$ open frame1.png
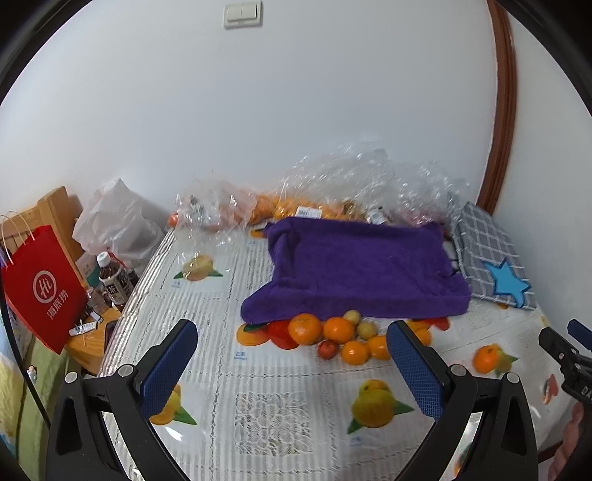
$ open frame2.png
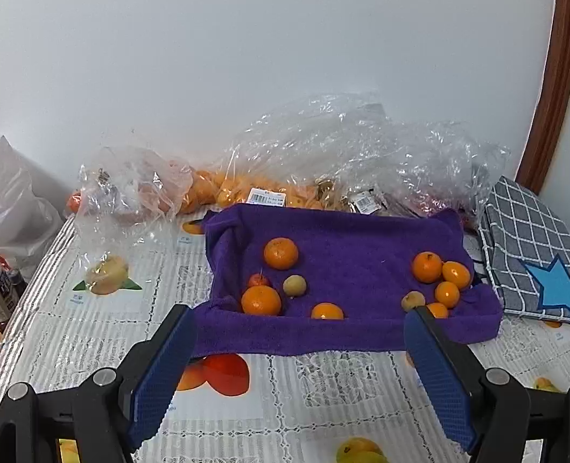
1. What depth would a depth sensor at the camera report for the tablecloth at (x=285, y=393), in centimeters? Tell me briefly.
The depth is 27.6 centimeters.
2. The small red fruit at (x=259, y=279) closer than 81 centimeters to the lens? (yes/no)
Yes
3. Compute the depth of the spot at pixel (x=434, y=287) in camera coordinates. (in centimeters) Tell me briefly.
Maybe 40.0 centimeters.
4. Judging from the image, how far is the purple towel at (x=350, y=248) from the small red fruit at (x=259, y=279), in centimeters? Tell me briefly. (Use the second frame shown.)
They're about 15.8 centimeters apart.
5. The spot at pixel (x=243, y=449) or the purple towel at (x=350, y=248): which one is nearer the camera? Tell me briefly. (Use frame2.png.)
the spot at pixel (x=243, y=449)
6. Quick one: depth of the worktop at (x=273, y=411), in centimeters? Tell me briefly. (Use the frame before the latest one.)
About 20.4 centimeters from the camera.
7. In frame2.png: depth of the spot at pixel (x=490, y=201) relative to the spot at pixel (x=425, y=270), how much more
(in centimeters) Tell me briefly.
10.0 centimeters, approximately.
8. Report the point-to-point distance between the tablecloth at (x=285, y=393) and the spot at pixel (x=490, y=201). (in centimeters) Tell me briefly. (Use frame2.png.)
46.8 centimeters
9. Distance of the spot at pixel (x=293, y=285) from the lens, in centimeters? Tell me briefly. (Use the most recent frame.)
It's 36.9 centimeters away.
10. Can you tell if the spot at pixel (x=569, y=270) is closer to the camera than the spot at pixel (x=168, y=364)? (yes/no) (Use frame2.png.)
No
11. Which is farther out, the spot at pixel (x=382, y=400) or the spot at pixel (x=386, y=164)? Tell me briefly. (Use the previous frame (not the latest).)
The spot at pixel (x=386, y=164) is the more distant one.
